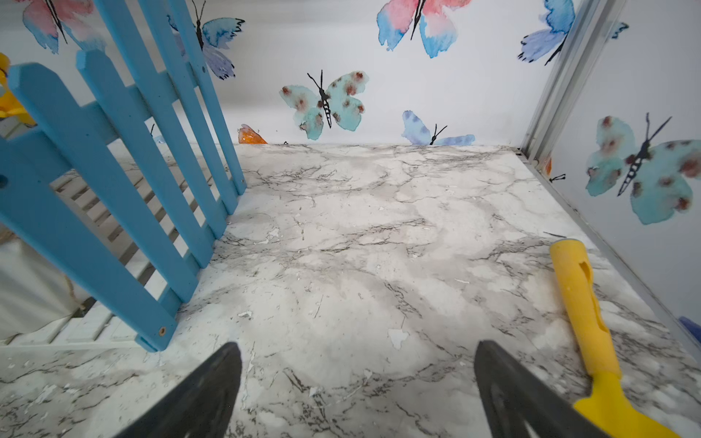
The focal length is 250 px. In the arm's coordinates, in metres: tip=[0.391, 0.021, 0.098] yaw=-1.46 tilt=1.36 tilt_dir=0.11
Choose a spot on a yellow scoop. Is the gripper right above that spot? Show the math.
Yellow scoop: at (607, 408)
Spot straight below the gripper: (353, 427)
Error right in the picture ≈ 0.156 m
Error up in the picture ≈ 0.007 m
Picture right, in the arm's axes = (cos(yaw), sin(yaw)) = (cos(-1.46), sin(-1.46)) = (0.111, -0.994)
Picture up, in the arm's axes = (-sin(yaw), cos(yaw)) = (0.994, 0.111)
Move = error right × picture right + error up × picture up = 0.156 × (0.111, -0.994) + 0.007 × (0.994, 0.111) = (0.024, -0.154) m
Goal = tip + move = (0.391, 0.021) + (0.024, -0.154) = (0.415, -0.133) m
Distance to move = √(0.024² + (-0.154)²) = 0.156 m
Lined up (within 0.02 m)? 0.156 ≥ 0.02, so no
